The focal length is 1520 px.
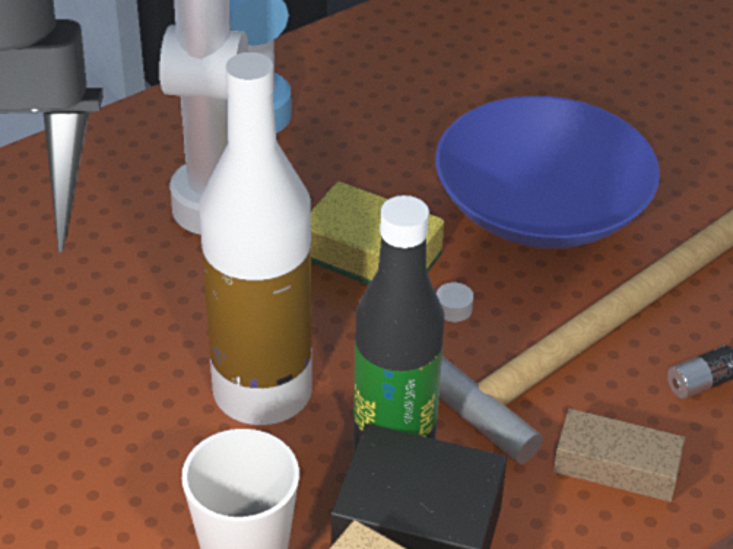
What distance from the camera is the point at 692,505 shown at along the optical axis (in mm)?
1093

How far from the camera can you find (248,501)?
1.036 meters

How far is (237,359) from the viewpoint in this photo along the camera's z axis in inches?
43.04

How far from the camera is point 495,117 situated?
1351 millimetres

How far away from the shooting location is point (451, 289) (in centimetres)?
122.4

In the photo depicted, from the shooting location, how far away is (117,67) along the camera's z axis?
2637 mm

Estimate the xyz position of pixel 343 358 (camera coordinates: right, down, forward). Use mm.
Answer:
(-18, 65, 1188)

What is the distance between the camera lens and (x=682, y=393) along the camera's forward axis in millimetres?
1157

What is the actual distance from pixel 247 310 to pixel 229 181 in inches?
4.03

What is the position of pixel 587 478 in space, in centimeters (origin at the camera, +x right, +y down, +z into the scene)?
(15.8, 14.6, 110.4)

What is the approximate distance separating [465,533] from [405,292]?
0.161m

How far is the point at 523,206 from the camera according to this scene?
1.316m

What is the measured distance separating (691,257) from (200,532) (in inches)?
19.21

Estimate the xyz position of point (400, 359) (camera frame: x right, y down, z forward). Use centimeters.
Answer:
(2.3, 5.7, 101.6)

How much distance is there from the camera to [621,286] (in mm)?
1219
